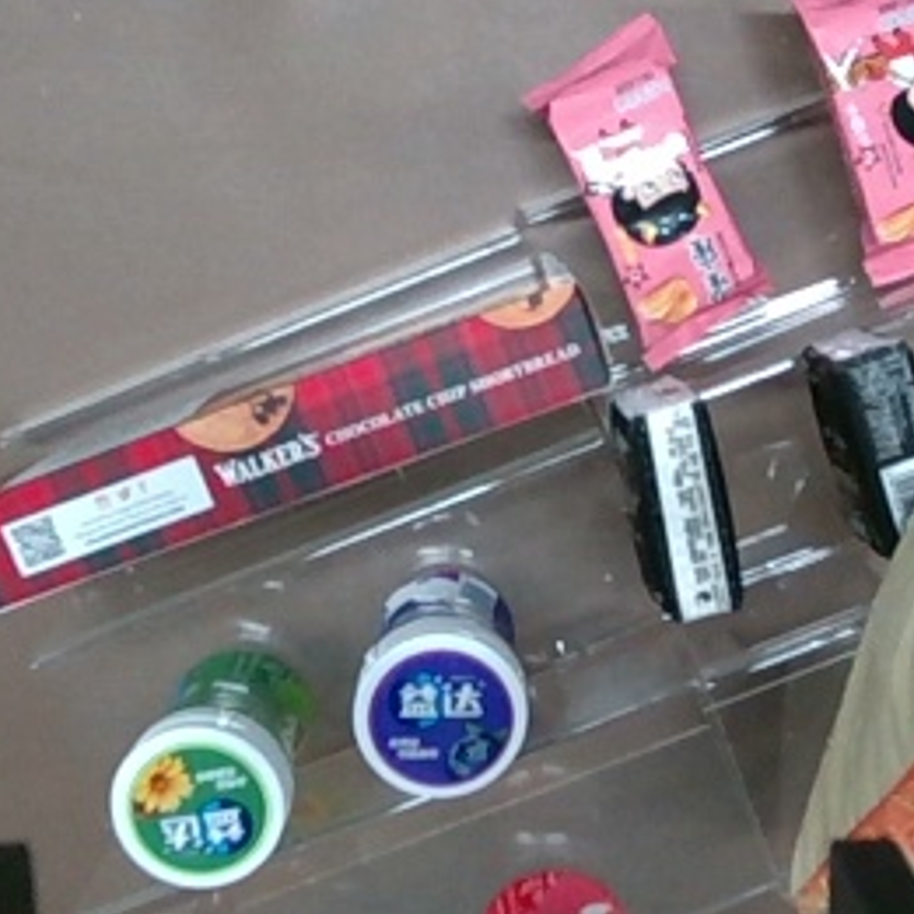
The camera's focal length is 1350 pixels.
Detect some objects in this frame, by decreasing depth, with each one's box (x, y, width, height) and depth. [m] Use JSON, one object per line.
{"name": "pink snack packet", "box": [525, 14, 245, 354], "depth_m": 0.504}
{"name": "small black box", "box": [609, 378, 133, 242], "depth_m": 0.441}

